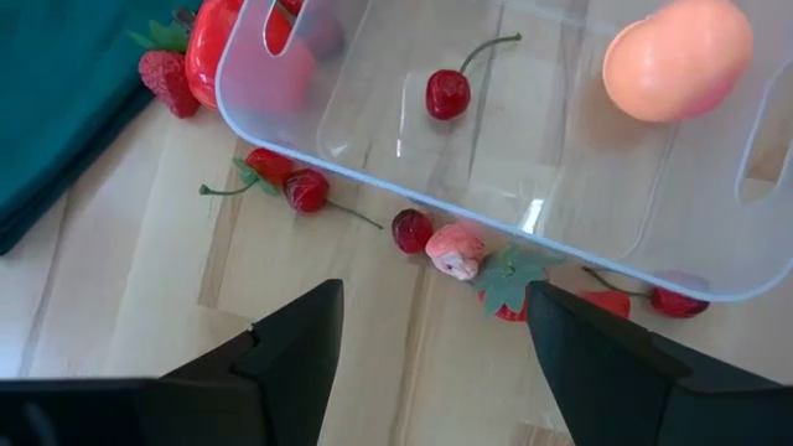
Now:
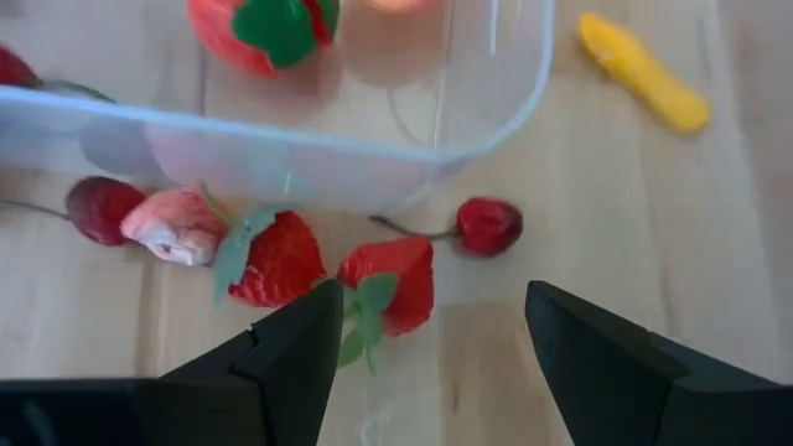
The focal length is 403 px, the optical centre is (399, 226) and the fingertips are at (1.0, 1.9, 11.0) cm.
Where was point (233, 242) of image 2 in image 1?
[499, 275]
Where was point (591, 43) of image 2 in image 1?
out of view
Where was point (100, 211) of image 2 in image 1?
[414, 235]
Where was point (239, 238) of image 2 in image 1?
[505, 274]
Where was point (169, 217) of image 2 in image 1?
[463, 251]
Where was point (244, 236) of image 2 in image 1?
[511, 274]
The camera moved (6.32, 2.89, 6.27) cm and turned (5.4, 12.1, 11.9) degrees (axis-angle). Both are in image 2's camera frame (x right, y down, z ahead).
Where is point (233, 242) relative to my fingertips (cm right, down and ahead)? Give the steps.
Same point in image 1: (499, 275)
Lens distortion: small
Corrected for the turn = (499, 275) rotated by (-5.4, -12.1, -11.9) degrees = (425, 299)
Shift in x = 425 - 233 = 192 px
Pixels from centre = 425 - 399 = 26 px
Depth = (focal length * move right - pixels from centre * move ahead) / shift = (403 * 6.32 - 26 * 6.27) / 192 = (2546.96 - 163.02) / 192 = 2383.94 / 192 = 12.4 cm
Right of the camera = (x - centre x) * depth / focal length = (233 - 399) * 12.4 / 403 = -5.1 cm
Down from the camera = (y - centre y) * depth / focal length = (242 - 226) * 12.4 / 403 = 0.5 cm
Offset = (right, down, depth) - fingertips = (-5.1, 0.5, 12.4) - (1.0, 1.9, 11.0) = (-6.1, -1.4, 1.4) cm
Is that point where the fingertips would close? no
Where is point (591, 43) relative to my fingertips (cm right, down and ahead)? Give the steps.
Same point in image 1: out of view, so can't triangulate
Depth by eye ≈ 16.5 cm
Right of the camera ≈ 8.0 cm
Down from the camera ≈ -7.6 cm
Offset = (right, down, depth) - fingertips = (8.0, -7.6, 16.5) - (1.0, 1.9, 11.0) = (7.0, -9.5, 5.5) cm
Is that point where the fingertips would close? no
